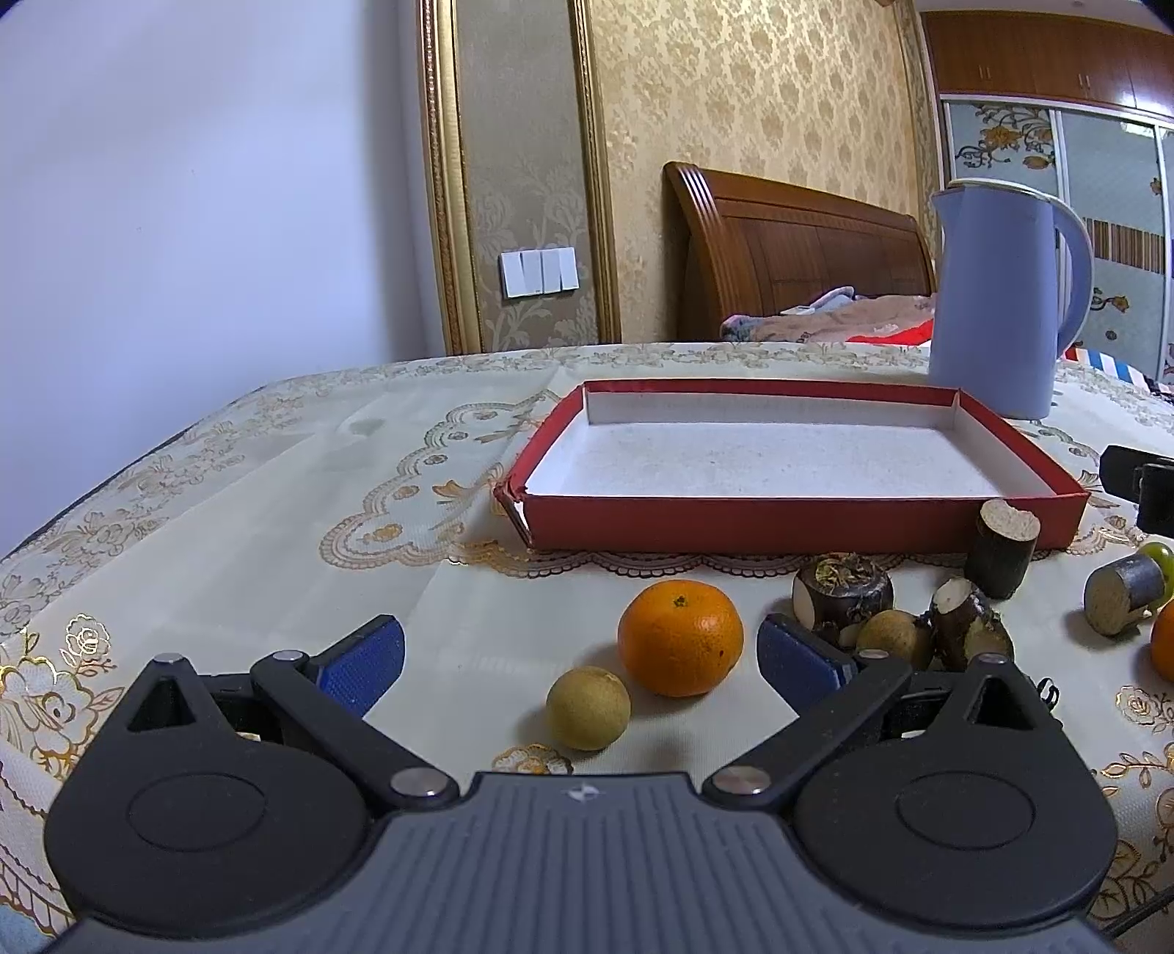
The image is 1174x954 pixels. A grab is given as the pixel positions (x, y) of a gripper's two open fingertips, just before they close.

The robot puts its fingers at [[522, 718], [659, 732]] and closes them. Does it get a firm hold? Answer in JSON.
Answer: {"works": true}

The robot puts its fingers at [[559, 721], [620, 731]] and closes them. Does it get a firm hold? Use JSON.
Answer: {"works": false, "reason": "too_narrow"}

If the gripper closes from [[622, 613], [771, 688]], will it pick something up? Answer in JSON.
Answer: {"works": true}

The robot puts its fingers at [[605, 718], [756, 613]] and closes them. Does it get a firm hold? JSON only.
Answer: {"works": false, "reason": "blocked"}

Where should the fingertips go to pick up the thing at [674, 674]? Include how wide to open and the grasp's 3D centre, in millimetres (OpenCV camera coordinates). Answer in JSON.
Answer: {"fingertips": [[590, 652], [772, 658]], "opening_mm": 66, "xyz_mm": [35, 60, 186]}

